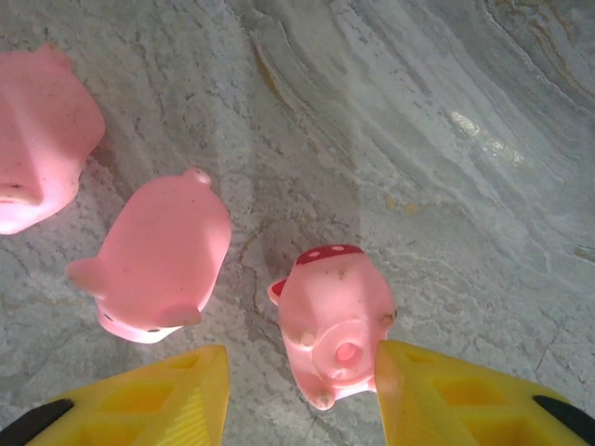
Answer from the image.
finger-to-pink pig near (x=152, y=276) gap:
43 millimetres.
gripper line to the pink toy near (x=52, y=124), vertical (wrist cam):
Up by 57 millimetres.
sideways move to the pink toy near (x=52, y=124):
Left by 60 millimetres.
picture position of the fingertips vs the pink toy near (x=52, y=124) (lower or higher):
Lower.
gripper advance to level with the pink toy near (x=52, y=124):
19 millimetres.
